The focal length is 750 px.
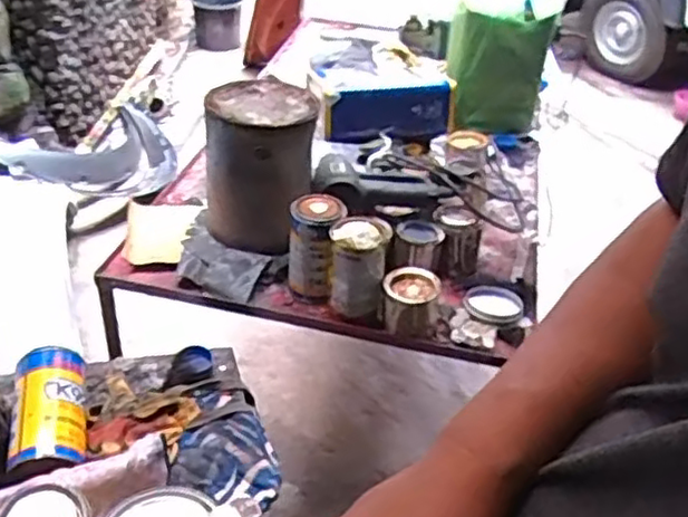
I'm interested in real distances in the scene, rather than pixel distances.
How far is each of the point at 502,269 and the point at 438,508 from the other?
0.807 metres

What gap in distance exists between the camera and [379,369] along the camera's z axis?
1960mm

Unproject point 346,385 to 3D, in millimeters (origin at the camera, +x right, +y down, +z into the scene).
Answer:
(5, 321, 1910)

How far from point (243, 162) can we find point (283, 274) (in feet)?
0.556

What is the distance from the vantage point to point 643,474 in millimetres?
296

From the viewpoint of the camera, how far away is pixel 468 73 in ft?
4.616

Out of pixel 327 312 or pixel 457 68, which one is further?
pixel 457 68

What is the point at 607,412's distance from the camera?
0.398 m

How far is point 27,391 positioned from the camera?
756mm

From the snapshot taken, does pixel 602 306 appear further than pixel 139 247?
No

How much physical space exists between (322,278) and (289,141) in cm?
19.2

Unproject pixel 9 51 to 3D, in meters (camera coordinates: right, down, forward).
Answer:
(-1.133, -0.699, 2.494)

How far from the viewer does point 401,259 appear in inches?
41.51

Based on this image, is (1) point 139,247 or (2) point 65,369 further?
(1) point 139,247

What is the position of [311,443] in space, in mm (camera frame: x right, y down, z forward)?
(-76, 429, 1755)

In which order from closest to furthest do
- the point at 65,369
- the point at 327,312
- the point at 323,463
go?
the point at 65,369, the point at 327,312, the point at 323,463

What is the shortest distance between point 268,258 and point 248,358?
0.913 meters

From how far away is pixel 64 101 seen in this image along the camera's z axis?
2.733 meters

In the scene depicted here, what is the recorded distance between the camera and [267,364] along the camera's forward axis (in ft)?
6.346

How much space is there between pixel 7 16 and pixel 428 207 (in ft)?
6.493

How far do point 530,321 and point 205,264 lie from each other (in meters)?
0.455

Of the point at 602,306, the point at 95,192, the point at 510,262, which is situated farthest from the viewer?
the point at 95,192

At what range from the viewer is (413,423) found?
1.857 metres
